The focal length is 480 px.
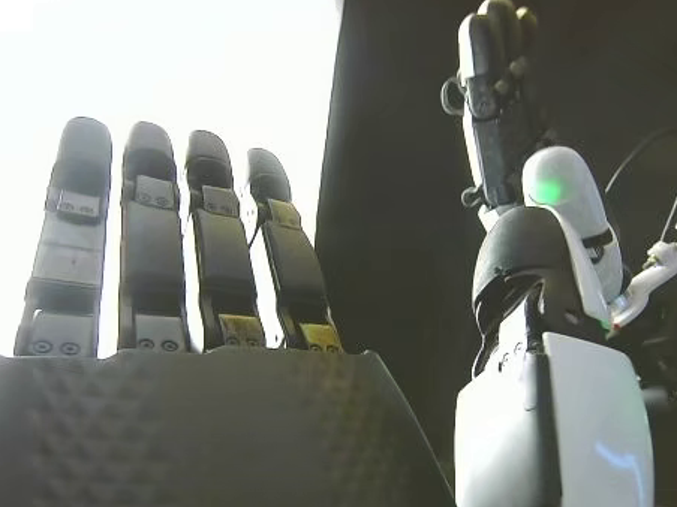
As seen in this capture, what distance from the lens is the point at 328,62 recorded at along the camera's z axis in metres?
0.601

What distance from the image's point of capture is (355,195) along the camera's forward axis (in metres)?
0.674

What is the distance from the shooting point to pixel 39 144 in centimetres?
37.9

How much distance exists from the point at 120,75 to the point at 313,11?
0.794ft

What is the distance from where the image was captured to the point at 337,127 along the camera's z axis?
2.104ft

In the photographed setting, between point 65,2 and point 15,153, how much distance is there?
0.402 feet

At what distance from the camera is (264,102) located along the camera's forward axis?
545 mm

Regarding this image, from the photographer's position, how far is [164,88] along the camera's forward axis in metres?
0.453

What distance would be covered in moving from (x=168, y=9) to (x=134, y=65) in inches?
2.39

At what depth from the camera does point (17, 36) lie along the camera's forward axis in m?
0.357

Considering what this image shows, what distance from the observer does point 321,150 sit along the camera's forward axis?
63.3 centimetres

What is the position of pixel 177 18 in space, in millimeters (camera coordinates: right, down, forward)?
(-146, -212, 450)

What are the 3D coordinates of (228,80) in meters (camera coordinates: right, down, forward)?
(-0.112, -0.175, 0.504)

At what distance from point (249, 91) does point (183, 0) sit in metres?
0.106

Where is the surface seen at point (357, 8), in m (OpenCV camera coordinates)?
(0.022, -0.291, 0.606)

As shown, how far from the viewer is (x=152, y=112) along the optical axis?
44.9 cm
